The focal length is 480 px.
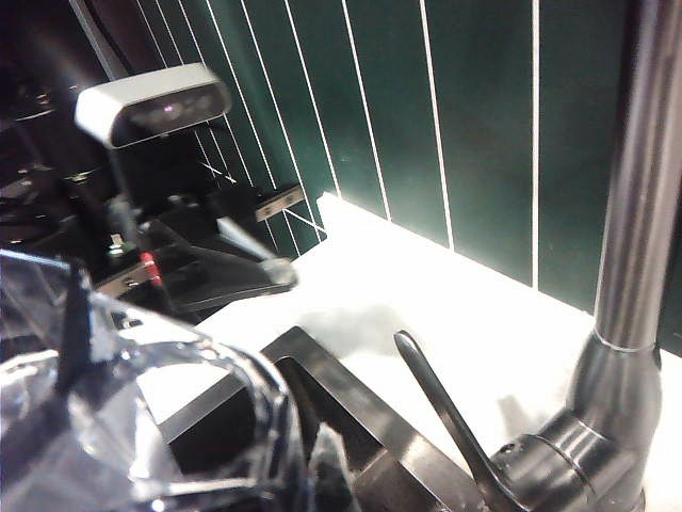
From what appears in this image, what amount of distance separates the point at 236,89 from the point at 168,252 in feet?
1.193

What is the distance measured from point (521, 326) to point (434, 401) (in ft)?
0.596

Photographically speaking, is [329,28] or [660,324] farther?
[329,28]

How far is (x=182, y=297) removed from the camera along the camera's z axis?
0.271 metres

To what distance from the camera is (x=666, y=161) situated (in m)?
0.146

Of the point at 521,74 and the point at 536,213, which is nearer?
the point at 521,74

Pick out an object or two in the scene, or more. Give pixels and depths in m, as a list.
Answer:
- faucet [623,268]: 0.176 m
- lever [442,417]: 0.220 m

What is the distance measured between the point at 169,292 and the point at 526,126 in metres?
0.223

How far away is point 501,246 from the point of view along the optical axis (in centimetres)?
35.4

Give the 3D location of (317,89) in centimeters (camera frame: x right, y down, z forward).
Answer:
(-2.7, -14.8, 43.4)

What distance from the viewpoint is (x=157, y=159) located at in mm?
270

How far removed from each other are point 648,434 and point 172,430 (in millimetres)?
331

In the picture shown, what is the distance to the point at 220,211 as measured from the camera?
12.13 inches

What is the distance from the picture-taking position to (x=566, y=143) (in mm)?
265

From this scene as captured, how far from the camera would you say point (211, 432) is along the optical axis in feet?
1.292

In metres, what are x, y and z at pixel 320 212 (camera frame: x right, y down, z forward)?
(-0.032, -0.049, 0.566)

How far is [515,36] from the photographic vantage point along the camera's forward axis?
254 mm

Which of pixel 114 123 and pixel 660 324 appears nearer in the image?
pixel 660 324
